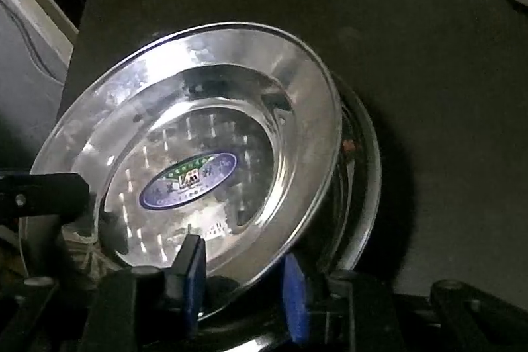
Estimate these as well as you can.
How long is the sticker at pixel <194, 177> in actual size? Around 0.047 m, longest side.
